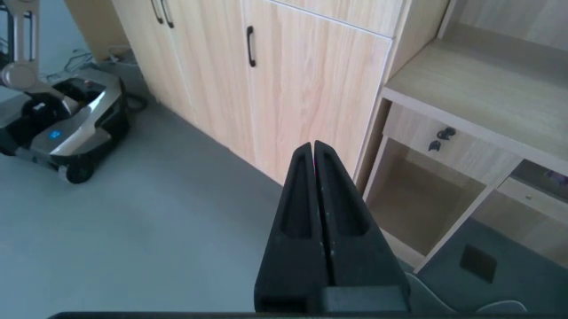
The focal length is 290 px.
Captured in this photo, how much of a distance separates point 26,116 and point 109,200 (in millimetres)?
480

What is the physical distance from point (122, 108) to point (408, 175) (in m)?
1.16

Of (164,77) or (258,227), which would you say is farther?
(164,77)

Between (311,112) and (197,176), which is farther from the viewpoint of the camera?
(197,176)

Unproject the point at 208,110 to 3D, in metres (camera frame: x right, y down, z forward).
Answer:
(-0.283, -0.199, 1.094)

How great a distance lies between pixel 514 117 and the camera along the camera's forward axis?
0.56 meters

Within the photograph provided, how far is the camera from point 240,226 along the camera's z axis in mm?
1012

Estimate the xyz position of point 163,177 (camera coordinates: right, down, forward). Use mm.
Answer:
(-468, 57, 1137)

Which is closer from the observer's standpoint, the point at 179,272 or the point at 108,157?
the point at 179,272

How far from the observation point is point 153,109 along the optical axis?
1.37m

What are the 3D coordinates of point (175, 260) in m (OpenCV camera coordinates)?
(-0.351, 0.317, 0.941)

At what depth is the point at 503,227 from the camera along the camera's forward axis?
102.9 cm

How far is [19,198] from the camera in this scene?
3.592ft

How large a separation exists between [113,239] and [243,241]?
0.45 meters

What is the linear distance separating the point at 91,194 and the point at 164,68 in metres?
0.55

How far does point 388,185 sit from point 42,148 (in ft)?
3.95

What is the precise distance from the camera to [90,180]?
3.725ft

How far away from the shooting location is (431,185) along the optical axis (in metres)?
1.04

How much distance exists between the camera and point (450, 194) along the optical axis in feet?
3.31

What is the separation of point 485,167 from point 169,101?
1.15 m

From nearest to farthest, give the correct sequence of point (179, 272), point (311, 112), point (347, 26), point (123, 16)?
point (347, 26) → point (311, 112) → point (179, 272) → point (123, 16)

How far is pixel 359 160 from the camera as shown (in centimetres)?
78.0

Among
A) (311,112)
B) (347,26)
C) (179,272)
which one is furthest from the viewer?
(179,272)
